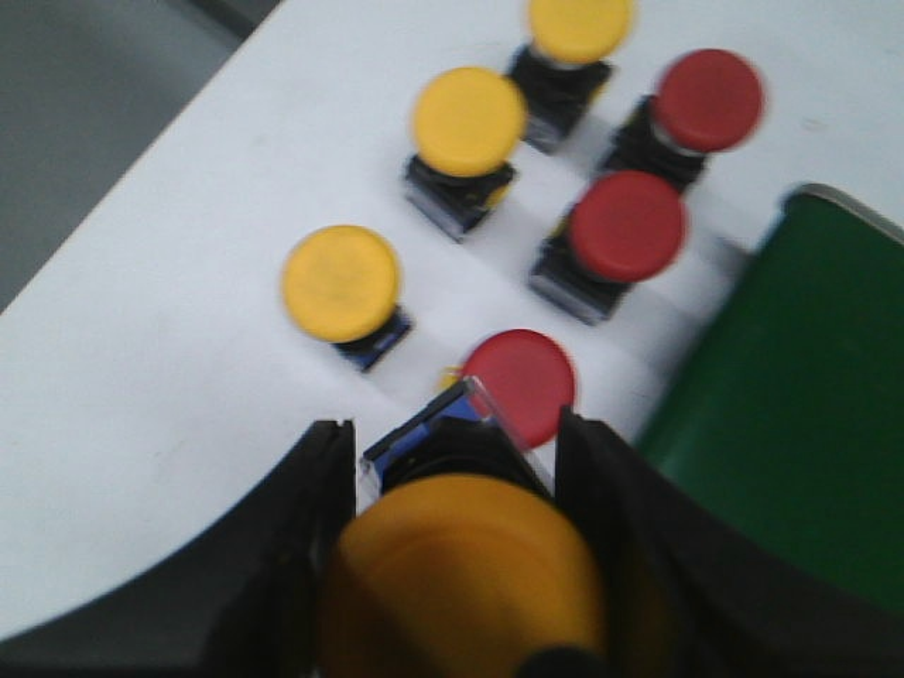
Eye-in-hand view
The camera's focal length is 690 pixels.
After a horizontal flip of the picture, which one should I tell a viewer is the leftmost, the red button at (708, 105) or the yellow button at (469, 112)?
the red button
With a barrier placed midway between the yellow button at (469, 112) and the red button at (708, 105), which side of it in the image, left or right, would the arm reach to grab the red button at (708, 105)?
right
